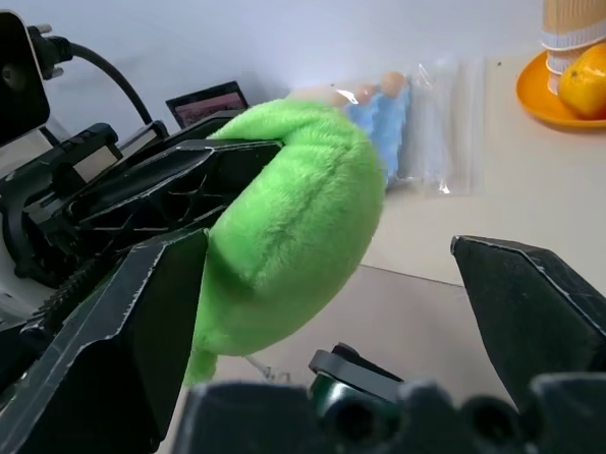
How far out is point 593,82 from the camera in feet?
1.236

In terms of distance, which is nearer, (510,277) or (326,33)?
(510,277)

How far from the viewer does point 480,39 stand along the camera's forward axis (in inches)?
22.07

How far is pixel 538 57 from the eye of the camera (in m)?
0.492

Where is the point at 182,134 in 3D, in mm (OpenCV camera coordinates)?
(-47, -36, 159)

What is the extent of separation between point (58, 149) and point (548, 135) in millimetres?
460

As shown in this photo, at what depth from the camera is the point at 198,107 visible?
959 millimetres

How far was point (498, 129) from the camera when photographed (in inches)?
18.55

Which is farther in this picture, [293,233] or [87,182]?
[87,182]

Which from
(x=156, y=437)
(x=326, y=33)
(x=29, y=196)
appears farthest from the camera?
(x=326, y=33)

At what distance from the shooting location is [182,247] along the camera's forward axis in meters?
0.083

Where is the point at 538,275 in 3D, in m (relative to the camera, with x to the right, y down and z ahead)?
(0.041, 0.008, 0.071)

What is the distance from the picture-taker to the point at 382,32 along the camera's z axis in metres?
0.635

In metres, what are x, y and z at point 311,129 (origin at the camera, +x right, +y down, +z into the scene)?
(0.002, -0.025, 0.103)

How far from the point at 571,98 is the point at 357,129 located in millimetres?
404

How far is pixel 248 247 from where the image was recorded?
0.097 metres

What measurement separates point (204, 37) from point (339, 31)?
0.340 meters

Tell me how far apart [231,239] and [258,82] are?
0.844 meters

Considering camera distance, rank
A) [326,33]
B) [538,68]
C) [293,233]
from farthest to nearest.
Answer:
[326,33] → [538,68] → [293,233]

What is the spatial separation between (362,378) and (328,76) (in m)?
0.635

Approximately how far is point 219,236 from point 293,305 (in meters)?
0.026

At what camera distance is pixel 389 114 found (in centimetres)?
54.3
